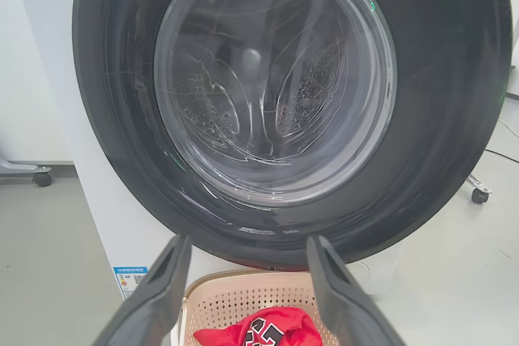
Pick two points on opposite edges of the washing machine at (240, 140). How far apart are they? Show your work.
Real span ≈ 53.6 cm
Opposite edges: (66, 140), (487, 140)
Span in the image = 487 - 66 = 421 px
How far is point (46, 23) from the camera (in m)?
0.349
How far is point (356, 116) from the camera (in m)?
0.426
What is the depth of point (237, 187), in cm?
48.0
